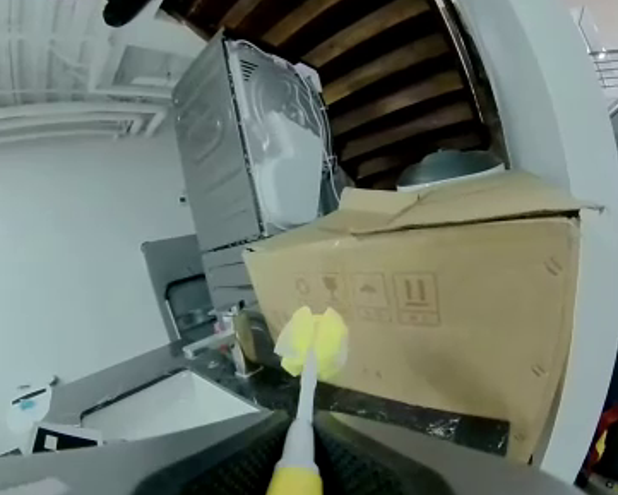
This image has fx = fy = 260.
### Camera-to-point at (187, 226) range? Tell me briefly.
It's 255.5 centimetres away.

### does the point at (415, 233) sit closer to the lens than the point at (433, 98) does
Answer yes or no.
Yes

### What's the 3D distance the point at (480, 96) to the point at (516, 358)? Tell me briefly.
I'd say 211.6 centimetres.

### what is distance of the point at (336, 435) to the camera
Tell me briefly.
Approximately 7.9 centimetres.

### I want to know how far the point at (504, 283) is from the camera. Tell me briefly.
Somewhere near 21.9 centimetres.

### In this picture, how far from the camera is the point at (480, 96)? Tell me briefly.
160.3 centimetres.

### I'd like the distance from the camera to the point at (516, 358). Tell me briefly.
The camera is 22.7 centimetres from the point at (516, 358).

### Straight-line distance, the point at (433, 98) to the point at (187, 226)? Tell me briefly.
I get 245.7 centimetres.

